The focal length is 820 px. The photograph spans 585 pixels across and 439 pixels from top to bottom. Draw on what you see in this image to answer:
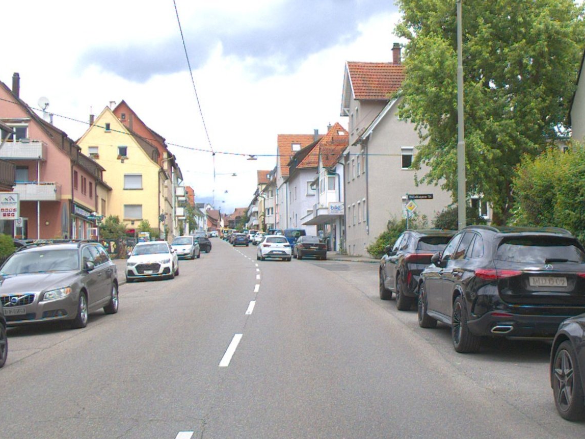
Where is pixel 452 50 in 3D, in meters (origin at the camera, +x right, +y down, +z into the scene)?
(7.39, -7.42, 37.59)

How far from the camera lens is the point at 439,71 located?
108 feet

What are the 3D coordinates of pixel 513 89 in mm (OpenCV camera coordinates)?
(9288, -5194, 34012)

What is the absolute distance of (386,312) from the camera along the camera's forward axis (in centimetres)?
1564

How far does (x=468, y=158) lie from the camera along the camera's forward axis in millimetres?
32443

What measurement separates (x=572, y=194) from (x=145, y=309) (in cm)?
981

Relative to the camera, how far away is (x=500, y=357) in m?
10.1

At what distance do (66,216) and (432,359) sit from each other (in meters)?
49.6

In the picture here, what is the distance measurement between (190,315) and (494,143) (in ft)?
74.1

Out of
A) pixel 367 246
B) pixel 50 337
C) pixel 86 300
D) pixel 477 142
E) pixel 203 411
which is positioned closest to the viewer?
pixel 203 411

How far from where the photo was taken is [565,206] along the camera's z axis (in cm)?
1847

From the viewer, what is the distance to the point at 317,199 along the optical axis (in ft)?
257

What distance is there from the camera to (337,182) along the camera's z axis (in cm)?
6584

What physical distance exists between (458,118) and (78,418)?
29.2 metres

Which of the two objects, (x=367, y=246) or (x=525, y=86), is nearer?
(x=525, y=86)

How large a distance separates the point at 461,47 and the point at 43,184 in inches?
1439

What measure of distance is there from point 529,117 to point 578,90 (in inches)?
103

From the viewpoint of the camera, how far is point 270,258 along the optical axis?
153ft

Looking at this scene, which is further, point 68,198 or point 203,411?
point 68,198

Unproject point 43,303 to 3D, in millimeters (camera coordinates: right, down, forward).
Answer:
(-4171, 1341, 14133)

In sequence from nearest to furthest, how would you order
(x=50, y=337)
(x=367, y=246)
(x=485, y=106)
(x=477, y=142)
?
(x=50, y=337) → (x=477, y=142) → (x=485, y=106) → (x=367, y=246)

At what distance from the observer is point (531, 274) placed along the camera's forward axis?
9904mm

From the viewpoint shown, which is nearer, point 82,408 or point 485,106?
point 82,408
